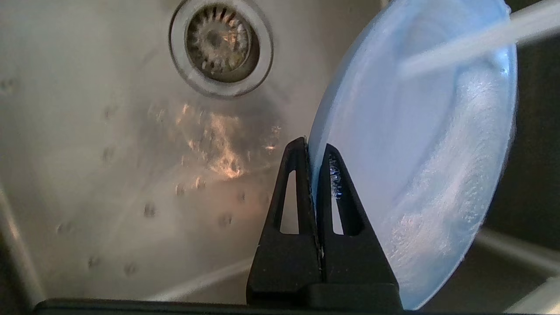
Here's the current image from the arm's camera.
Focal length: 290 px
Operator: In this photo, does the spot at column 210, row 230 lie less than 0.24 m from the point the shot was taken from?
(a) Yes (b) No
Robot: (b)
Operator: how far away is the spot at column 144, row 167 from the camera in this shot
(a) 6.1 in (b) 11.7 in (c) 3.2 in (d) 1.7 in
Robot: (b)
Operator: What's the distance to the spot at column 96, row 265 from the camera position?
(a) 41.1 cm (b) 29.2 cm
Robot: (b)
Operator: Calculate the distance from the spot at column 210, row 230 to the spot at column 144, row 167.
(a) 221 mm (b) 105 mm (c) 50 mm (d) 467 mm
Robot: (b)
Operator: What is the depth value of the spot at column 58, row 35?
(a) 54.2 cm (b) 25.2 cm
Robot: (b)
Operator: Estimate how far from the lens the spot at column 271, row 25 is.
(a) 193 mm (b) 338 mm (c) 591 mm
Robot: (b)
